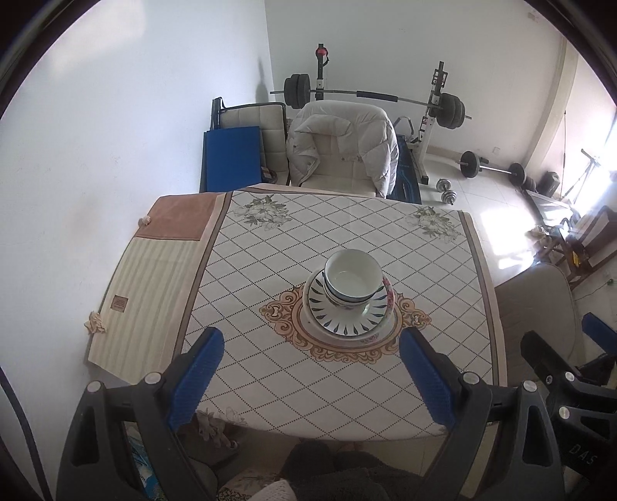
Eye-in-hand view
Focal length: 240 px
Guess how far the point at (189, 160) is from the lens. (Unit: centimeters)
97.6 cm
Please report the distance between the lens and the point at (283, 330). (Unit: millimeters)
525 mm
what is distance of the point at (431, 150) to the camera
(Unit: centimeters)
215.3 cm
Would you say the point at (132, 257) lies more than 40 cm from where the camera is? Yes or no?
yes
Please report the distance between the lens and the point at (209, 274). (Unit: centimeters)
61.2 cm
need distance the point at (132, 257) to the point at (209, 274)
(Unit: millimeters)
348 mm
